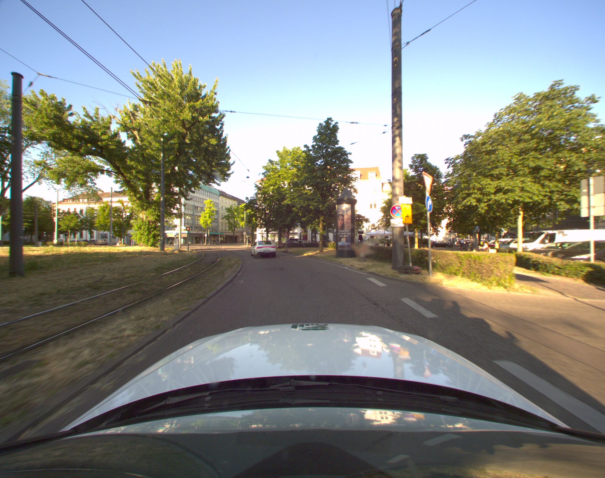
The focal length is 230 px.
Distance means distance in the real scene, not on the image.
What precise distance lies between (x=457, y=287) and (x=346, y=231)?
1055 centimetres

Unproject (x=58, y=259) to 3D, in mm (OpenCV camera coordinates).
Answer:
(-13489, 1165, 12299)

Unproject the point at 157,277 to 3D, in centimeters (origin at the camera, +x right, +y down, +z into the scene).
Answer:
(-613, 162, 931)

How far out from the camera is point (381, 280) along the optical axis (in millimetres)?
7978

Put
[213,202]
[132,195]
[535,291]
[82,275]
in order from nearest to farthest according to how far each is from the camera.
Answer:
[535,291] → [82,275] → [132,195] → [213,202]

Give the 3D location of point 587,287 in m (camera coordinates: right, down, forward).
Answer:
(8.23, 1.44, 6.64)

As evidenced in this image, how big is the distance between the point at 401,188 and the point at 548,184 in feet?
39.2

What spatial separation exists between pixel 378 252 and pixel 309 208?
8.24 metres

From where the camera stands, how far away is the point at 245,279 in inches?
357

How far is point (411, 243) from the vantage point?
35.9m

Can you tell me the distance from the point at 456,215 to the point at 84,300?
24.9 meters

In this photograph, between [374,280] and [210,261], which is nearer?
[374,280]

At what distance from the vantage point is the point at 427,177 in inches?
319

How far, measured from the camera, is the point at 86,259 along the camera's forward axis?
40.6 ft

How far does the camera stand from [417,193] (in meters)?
20.8

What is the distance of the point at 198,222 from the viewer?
2914 inches

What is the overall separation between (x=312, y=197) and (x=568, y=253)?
17.6 metres

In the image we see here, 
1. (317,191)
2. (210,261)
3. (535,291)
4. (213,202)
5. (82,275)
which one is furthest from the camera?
(213,202)

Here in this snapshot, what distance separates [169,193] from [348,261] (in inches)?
900

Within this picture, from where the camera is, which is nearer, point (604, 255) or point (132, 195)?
point (604, 255)

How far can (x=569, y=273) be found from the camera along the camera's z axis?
7781 millimetres

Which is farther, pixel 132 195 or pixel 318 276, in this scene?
pixel 132 195

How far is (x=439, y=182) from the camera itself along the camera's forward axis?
21154 millimetres
